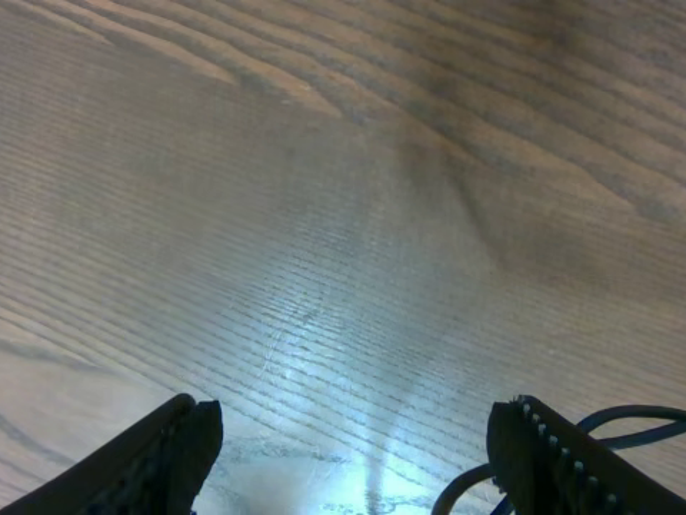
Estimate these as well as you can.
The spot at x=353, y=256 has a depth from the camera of 254 mm.
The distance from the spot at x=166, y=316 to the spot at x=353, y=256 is 114 mm.
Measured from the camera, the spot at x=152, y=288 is 270 mm away.
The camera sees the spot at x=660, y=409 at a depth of 242 mm.
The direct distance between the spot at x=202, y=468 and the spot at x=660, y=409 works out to 250 mm.
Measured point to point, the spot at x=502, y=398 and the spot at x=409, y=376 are 52 mm apart.
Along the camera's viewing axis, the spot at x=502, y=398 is 252 mm out.
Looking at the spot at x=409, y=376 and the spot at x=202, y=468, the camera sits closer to the spot at x=202, y=468.
